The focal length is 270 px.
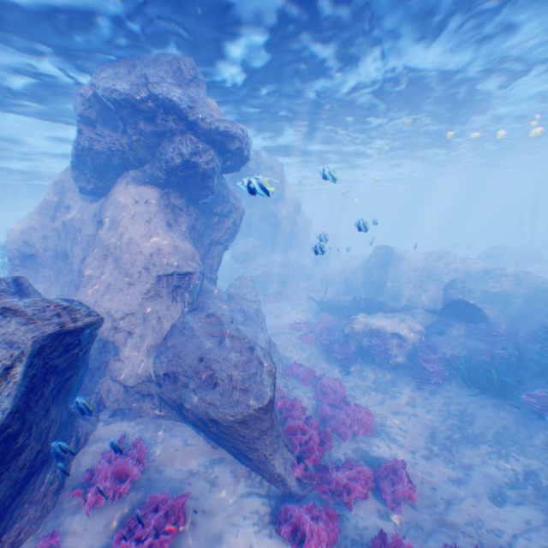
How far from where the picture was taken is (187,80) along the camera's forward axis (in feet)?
33.6

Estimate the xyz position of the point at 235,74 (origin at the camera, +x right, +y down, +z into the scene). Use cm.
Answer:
(-161, -846, 1159)

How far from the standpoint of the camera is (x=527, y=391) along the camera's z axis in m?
9.84

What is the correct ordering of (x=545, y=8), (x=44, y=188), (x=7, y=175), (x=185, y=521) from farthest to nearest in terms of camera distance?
(x=44, y=188) → (x=7, y=175) → (x=545, y=8) → (x=185, y=521)

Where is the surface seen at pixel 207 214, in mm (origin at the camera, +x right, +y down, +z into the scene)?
(-3135, -2812, 12945)

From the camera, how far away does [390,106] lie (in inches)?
647

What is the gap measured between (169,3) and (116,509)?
12.5m

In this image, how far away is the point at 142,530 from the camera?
455cm

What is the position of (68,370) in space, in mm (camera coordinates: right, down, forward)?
(-4263, 1994, 5672)

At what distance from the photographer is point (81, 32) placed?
28.1 feet

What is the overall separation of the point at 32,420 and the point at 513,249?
39.0 meters

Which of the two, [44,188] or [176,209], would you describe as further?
[44,188]

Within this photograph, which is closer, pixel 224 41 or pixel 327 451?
pixel 327 451

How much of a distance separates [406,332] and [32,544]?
14.6 metres

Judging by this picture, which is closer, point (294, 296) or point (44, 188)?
point (294, 296)

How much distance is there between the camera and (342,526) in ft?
20.1

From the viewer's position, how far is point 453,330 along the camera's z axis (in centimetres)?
1406

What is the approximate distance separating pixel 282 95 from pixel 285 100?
0.61 metres

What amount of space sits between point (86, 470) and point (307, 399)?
788 cm

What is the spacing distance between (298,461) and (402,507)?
104 inches

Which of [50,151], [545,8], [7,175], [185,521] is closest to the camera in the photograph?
[185,521]

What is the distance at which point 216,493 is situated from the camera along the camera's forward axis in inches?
243

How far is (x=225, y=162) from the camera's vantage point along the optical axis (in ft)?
36.4
